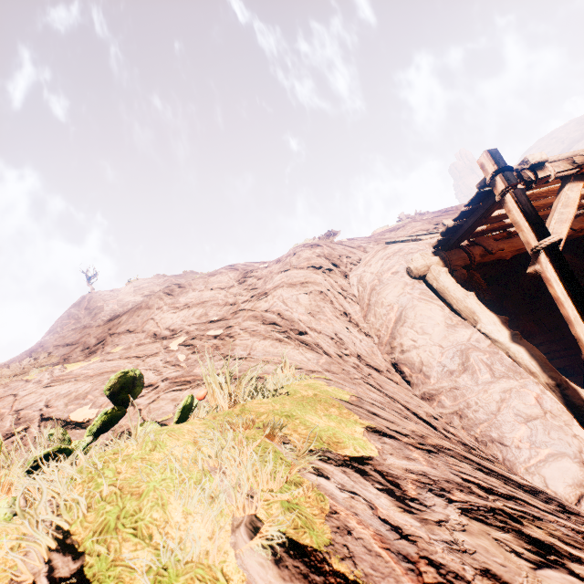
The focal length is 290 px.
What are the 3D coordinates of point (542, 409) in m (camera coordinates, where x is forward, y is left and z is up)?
(3.70, -3.17, -1.49)

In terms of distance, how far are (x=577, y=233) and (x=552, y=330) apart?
4.20m

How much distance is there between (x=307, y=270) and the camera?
7527 mm

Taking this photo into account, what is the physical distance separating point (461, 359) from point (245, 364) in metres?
3.22

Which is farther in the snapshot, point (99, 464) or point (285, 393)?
point (285, 393)

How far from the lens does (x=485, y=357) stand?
4.32 metres

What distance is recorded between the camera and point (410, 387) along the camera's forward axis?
4836 mm

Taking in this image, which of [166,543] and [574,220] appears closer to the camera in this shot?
[166,543]

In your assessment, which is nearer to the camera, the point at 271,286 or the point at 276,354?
the point at 276,354

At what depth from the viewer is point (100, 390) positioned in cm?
446

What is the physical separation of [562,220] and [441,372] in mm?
2657

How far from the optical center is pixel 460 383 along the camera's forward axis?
13.9ft

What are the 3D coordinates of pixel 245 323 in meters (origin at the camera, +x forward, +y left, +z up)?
(6.02, 0.95, -0.65)

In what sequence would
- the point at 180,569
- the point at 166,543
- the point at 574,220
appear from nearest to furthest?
the point at 180,569, the point at 166,543, the point at 574,220

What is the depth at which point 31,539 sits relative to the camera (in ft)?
2.39

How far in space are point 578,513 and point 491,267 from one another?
25.7 ft

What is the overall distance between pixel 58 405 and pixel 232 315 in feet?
11.3

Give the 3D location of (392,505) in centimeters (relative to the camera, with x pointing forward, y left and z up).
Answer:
(102, -35, -74)

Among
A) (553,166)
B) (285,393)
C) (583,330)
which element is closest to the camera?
(285,393)

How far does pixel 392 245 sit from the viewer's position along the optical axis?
7.20 meters

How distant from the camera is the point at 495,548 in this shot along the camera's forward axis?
2.85 ft

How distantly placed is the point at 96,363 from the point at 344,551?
21.4ft

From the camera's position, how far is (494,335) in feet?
15.4
